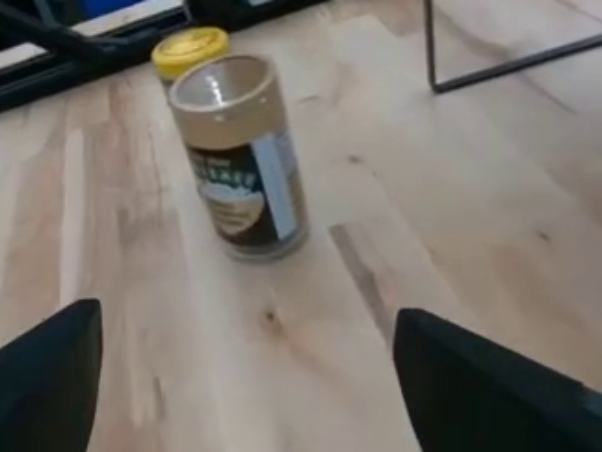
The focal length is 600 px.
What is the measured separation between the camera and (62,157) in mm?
508

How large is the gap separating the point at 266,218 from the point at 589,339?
16.6cm

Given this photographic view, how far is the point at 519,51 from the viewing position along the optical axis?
49.7cm

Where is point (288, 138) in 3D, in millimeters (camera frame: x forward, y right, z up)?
(334, -8, 48)

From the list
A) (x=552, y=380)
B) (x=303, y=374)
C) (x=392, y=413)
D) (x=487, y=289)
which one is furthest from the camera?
(x=487, y=289)

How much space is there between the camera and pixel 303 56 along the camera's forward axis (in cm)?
56.0

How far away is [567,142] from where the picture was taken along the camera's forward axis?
40.6 centimetres

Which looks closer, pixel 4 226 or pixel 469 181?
pixel 469 181

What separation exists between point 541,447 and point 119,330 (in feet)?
1.00

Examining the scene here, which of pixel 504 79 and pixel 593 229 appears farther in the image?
pixel 504 79

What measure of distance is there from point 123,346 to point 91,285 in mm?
63

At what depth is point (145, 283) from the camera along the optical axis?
373 millimetres

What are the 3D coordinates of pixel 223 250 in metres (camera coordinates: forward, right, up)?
(0.385, -0.051, -0.016)

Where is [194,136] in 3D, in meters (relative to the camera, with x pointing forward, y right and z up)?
(0.314, -0.057, 0.047)

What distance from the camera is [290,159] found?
338 millimetres

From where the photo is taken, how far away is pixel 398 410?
28.5cm

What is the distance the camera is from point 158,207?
1.405ft

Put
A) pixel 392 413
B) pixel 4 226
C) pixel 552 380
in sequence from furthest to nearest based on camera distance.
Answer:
1. pixel 4 226
2. pixel 392 413
3. pixel 552 380

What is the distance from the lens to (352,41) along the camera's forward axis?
56.2cm

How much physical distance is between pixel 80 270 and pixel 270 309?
14.2 centimetres

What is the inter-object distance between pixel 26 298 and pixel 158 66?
17.7cm

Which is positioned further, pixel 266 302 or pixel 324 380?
pixel 266 302

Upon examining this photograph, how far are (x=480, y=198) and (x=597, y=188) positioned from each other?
0.199 feet
